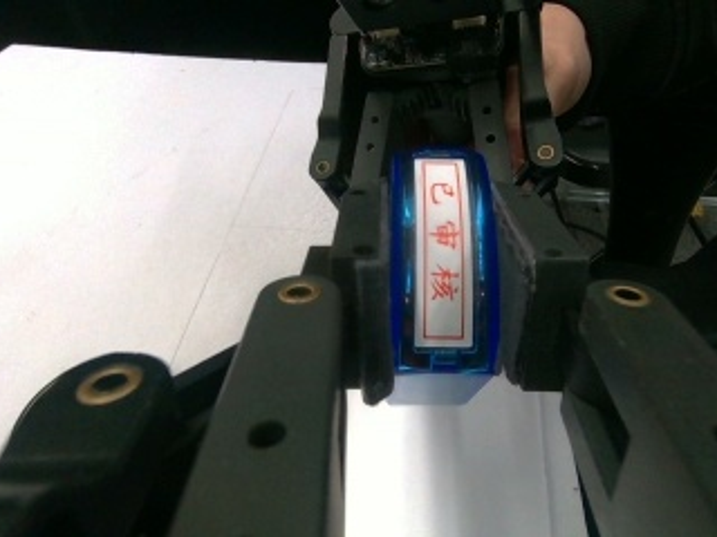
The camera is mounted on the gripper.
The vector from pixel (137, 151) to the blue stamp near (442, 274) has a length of 14.4 inches.
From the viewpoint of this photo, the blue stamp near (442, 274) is 3.5 inches away.
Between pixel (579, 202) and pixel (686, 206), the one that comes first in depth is pixel (686, 206).
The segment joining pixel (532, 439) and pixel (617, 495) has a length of 6.8 inches.
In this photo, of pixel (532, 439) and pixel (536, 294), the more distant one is pixel (532, 439).
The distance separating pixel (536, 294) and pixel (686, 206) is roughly 14.8 inches.
